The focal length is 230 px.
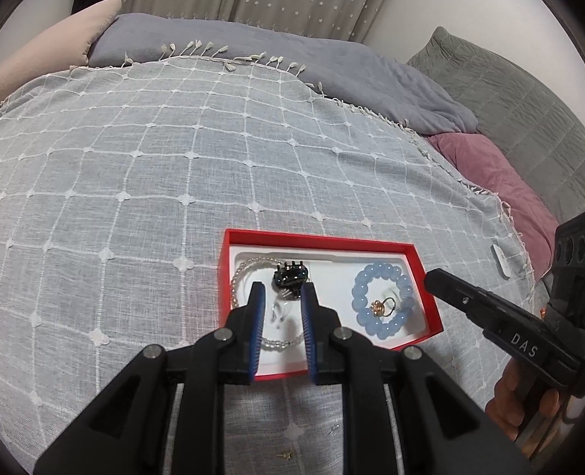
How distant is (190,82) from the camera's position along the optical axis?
1.178 ft

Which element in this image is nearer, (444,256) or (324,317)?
(324,317)

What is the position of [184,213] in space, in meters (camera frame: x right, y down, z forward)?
(-0.100, -0.022, 0.199)

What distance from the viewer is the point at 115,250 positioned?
154mm

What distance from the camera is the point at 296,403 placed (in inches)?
5.69

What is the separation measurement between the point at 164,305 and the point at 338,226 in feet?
0.64

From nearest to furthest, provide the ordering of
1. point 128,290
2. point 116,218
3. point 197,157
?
point 128,290
point 116,218
point 197,157

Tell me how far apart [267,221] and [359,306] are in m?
0.12

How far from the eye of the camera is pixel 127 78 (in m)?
0.31

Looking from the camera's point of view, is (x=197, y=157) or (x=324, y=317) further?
(x=197, y=157)

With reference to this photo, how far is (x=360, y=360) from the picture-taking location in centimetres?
6.6

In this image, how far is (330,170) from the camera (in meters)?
0.32

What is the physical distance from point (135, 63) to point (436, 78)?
1420mm

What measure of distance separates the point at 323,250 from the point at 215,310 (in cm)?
9.5

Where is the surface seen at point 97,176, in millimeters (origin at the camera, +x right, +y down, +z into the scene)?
(-211, -65, 181)

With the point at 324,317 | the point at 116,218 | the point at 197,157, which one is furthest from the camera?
the point at 197,157

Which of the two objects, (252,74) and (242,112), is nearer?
(242,112)

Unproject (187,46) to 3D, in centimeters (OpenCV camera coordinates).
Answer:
(-24.7, -45.8, 37.3)

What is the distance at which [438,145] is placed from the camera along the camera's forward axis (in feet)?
2.20

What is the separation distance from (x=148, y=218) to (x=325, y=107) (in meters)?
0.42

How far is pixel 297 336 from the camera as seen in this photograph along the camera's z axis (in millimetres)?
139

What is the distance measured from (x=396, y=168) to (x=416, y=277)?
9.74 inches

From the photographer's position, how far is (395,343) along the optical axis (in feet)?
0.53
